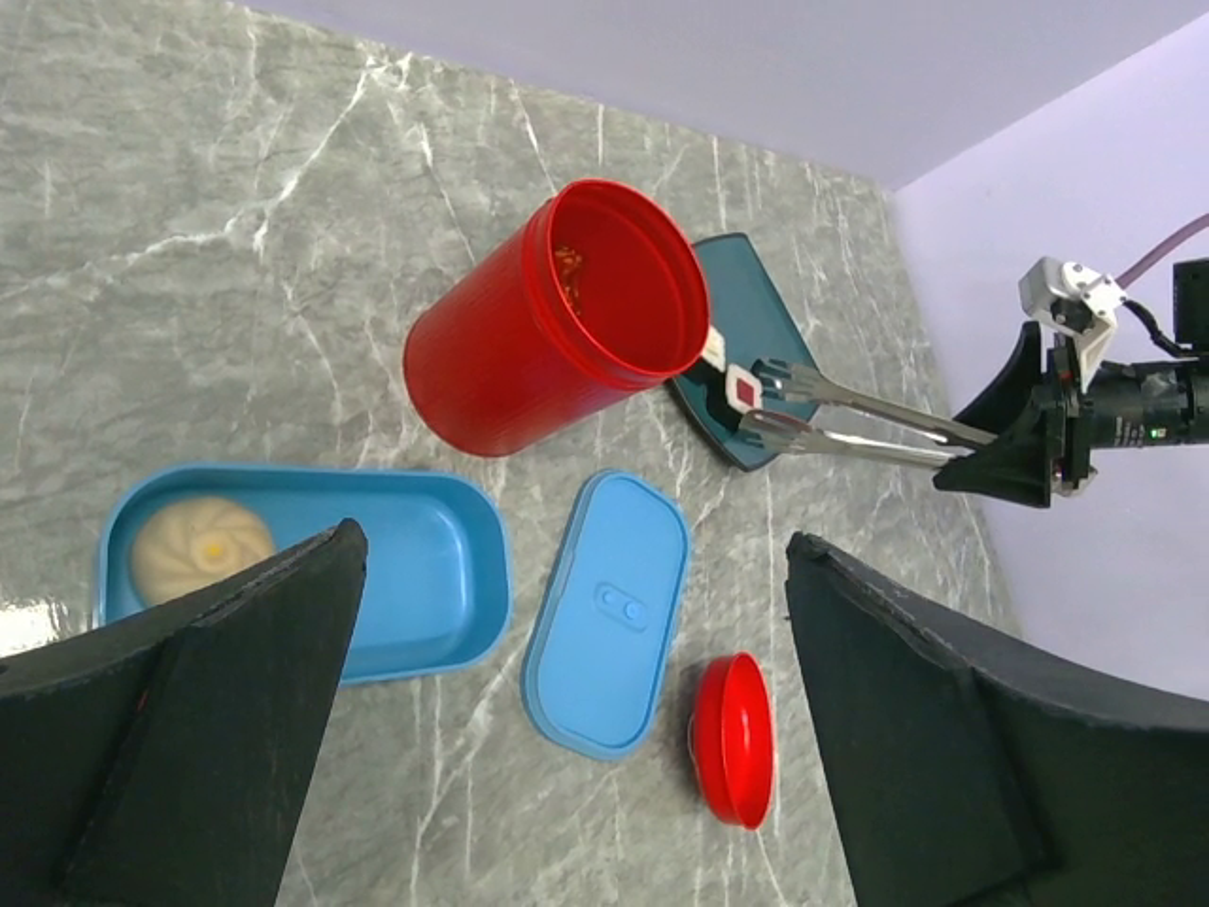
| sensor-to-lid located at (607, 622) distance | 48.2cm |
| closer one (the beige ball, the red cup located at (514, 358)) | the beige ball |
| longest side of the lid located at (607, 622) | 18.6cm |
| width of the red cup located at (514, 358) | 9.7cm |
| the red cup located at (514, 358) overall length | 17.9cm |
